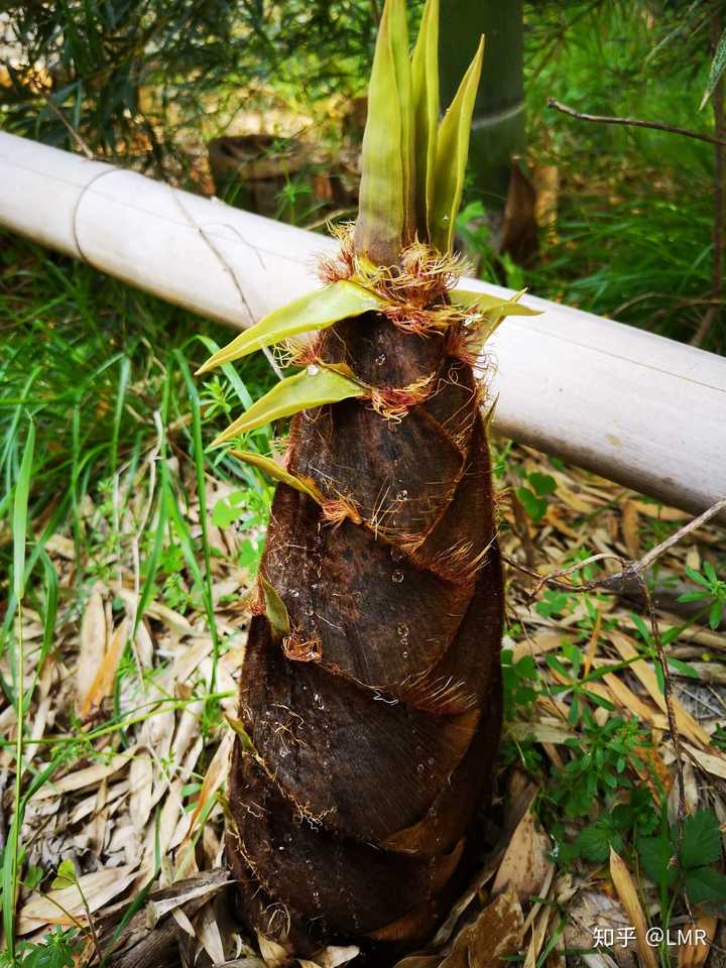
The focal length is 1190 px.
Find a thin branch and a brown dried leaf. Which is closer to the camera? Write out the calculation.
Thin branch: at (67, 125), depth: about 97.3 cm
Brown dried leaf: at (90, 646), depth: about 84.4 cm
Comparison: 84.4 < 97.3
Closer: brown dried leaf
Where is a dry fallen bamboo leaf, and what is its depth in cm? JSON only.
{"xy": [74, 899], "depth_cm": 69.8}
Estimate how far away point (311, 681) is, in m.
0.552
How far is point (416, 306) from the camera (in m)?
0.508
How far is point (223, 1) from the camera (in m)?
1.076
